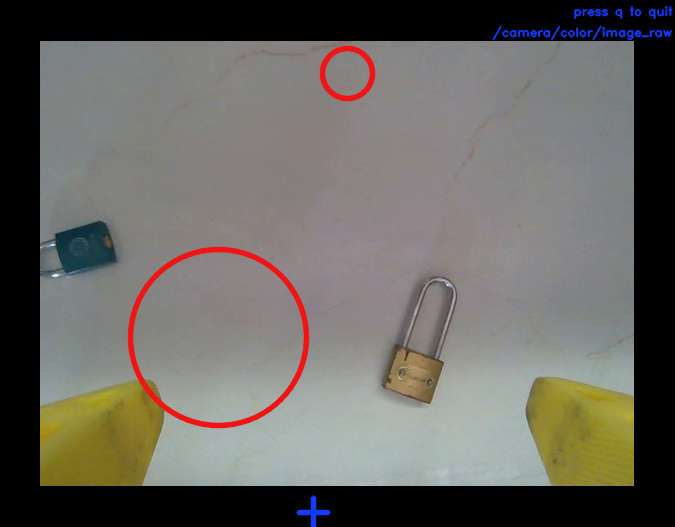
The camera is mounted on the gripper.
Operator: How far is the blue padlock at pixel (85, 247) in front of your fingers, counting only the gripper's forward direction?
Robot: 11.4 cm.
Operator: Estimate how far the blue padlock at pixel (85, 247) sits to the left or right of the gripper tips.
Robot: 14.3 cm left.
